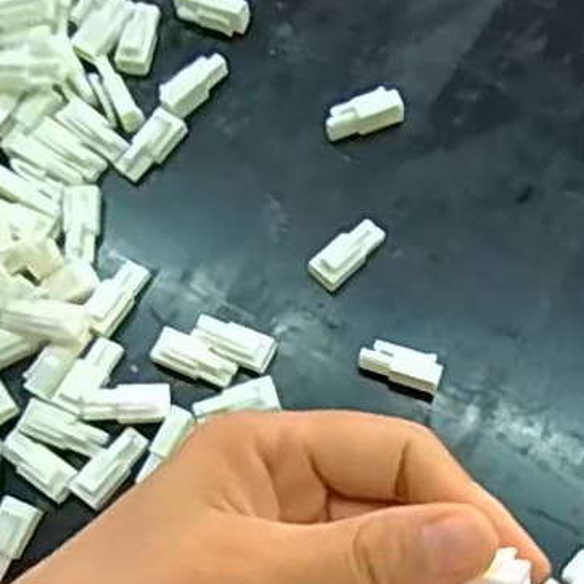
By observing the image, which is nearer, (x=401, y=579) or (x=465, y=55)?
(x=401, y=579)

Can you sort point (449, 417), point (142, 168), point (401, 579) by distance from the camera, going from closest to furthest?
1. point (401, 579)
2. point (449, 417)
3. point (142, 168)

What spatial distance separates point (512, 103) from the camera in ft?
1.103

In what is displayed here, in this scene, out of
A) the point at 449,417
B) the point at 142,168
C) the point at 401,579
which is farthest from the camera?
the point at 142,168

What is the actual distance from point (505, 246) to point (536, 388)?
4.8cm

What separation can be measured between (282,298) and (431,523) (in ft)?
0.408

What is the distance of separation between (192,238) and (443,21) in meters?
0.116

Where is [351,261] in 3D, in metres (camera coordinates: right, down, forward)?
(0.019, -0.009, 0.312)

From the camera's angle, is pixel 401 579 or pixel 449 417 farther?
pixel 449 417

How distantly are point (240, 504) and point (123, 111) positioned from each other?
162 millimetres

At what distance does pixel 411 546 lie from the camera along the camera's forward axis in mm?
204

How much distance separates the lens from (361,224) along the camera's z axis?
31.7cm

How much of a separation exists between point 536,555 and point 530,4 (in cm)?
21.2

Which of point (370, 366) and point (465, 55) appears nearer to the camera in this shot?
point (370, 366)

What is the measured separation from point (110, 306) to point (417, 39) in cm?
13.9

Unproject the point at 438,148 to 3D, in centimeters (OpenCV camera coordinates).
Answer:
(4.9, -4.7, 33.1)

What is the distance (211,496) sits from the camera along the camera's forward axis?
21.8 cm

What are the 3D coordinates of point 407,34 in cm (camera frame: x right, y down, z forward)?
(4.0, -8.8, 34.9)

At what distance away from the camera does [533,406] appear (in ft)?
0.965

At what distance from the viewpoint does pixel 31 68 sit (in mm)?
337

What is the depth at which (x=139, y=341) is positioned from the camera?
1.027 feet

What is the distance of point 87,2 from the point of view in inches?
14.01

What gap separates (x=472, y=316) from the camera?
307 millimetres
